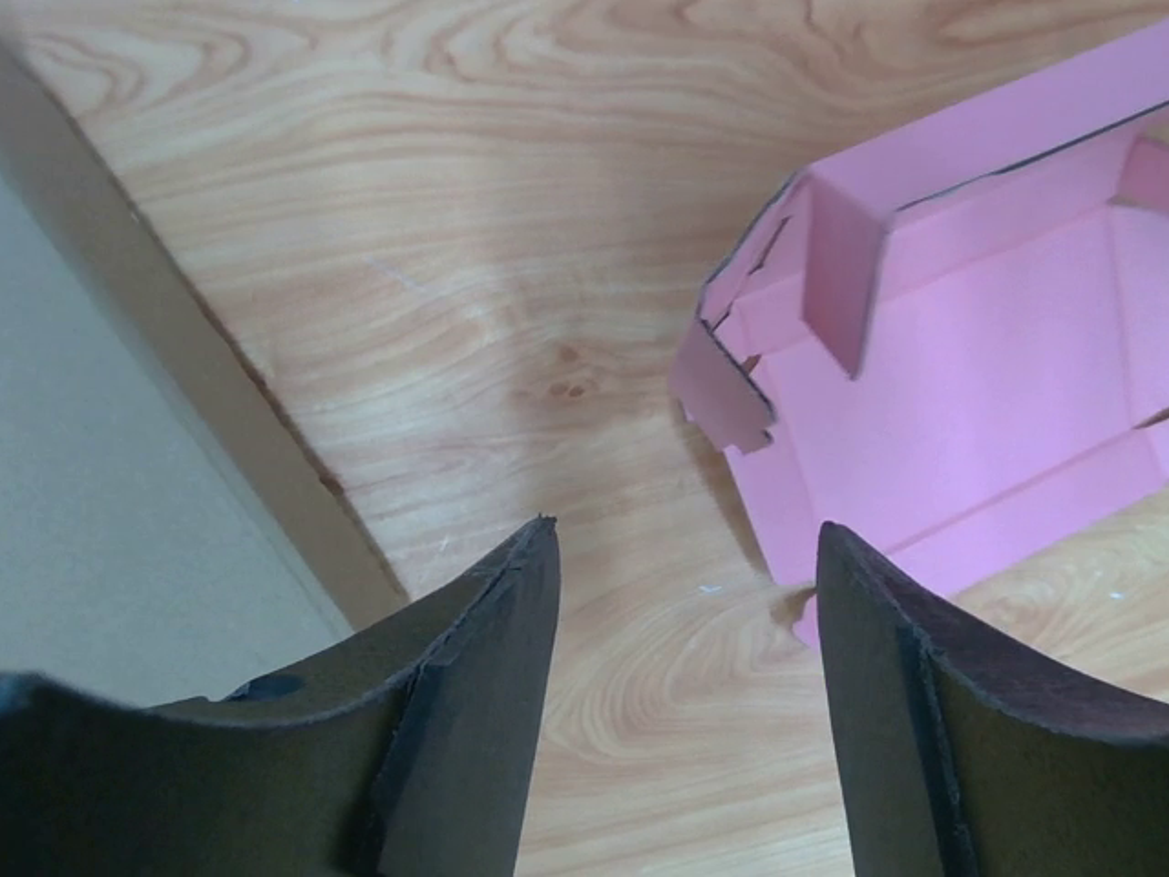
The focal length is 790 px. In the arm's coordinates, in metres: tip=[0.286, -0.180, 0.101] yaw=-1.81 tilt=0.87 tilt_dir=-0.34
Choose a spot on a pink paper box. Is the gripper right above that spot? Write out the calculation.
Pink paper box: at (934, 375)
Spot straight below the gripper: (647, 493)
Offset right in the image ≈ 0.088 m
Offset up in the image ≈ 0.038 m
Image right, in the arm's axes = (cos(yaw), sin(yaw)) = (cos(-1.81), sin(-1.81)) = (-0.237, -0.972)
Image up, in the arm's axes = (-sin(yaw), cos(yaw)) = (0.972, -0.237)
Move = offset right × image right + offset up × image up = 0.088 × (-0.237, -0.972) + 0.038 × (0.972, -0.237) = (0.016, -0.095) m
Goal = tip + move = (0.286, -0.180) + (0.016, -0.095) = (0.302, -0.275) m
Distance to move = √(0.016² + (-0.095)²) = 0.096 m
Lined up (within 0.02 m)? 0.096 ≥ 0.02, so no
